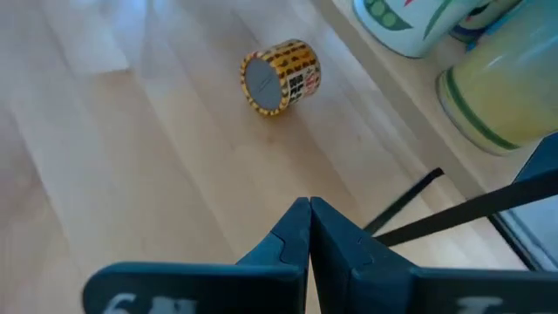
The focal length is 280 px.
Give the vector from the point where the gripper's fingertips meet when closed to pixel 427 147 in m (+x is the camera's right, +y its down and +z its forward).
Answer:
(0.076, -0.026, 0.056)

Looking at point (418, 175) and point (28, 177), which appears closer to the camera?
point (28, 177)

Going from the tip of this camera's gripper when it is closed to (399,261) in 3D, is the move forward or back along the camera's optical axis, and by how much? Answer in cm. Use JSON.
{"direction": "back", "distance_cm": 4.9}

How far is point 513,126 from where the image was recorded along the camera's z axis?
0.154m

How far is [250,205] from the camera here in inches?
10.04

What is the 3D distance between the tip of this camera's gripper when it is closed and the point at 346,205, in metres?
0.201

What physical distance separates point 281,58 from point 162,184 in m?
0.156

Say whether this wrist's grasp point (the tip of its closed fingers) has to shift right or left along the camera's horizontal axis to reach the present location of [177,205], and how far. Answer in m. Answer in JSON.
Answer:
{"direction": "left", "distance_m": 0.095}

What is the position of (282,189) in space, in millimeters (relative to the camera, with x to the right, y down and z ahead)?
(0, 29, 276)

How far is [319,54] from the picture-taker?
413mm

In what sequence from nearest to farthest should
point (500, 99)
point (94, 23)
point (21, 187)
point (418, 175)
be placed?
point (500, 99)
point (21, 187)
point (94, 23)
point (418, 175)

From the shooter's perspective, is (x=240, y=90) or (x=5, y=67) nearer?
(x=5, y=67)

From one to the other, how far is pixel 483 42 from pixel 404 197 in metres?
0.214

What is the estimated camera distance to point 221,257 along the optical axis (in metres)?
0.223

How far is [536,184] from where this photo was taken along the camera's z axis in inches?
5.21

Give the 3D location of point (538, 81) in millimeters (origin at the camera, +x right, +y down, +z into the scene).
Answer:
(126, -39, 137)

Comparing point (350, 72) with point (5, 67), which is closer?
point (5, 67)

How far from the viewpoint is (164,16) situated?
0.323 metres

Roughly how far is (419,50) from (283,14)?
11.83 inches

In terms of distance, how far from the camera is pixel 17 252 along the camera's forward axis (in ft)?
0.573

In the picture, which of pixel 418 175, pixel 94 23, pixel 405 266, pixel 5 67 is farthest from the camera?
pixel 418 175

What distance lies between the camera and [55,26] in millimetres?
259

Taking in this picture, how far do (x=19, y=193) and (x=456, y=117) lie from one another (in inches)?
11.35

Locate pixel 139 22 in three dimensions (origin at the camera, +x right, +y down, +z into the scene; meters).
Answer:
(-0.155, -0.150, 0.303)

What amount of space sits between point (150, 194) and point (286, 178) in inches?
4.95

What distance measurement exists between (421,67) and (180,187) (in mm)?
204

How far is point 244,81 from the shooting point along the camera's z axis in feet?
0.994
